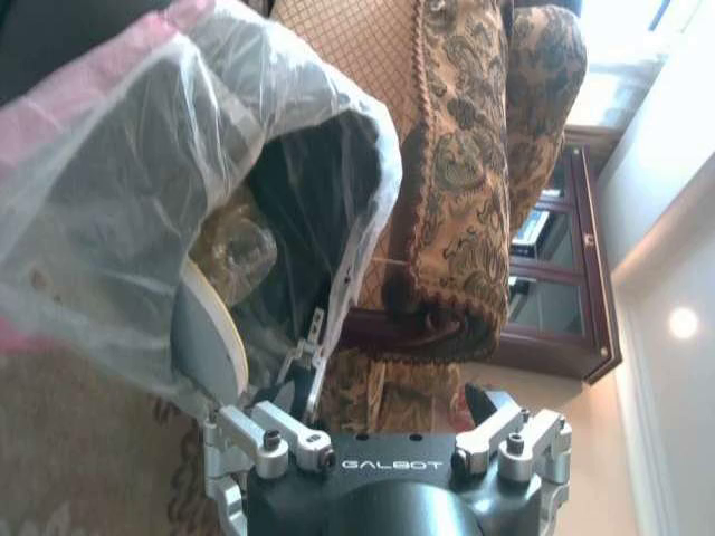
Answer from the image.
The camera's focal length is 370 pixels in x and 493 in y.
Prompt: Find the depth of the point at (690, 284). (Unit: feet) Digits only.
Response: 7.5

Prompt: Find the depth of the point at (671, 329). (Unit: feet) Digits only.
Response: 7.8

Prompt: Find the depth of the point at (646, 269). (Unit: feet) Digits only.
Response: 8.6

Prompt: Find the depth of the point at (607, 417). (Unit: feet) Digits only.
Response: 8.5

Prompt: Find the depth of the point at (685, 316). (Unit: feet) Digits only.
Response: 7.5

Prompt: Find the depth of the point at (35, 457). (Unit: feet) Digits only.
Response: 1.6

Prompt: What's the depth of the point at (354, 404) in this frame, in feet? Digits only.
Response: 2.8

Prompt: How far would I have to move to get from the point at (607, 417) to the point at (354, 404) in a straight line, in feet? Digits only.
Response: 8.4

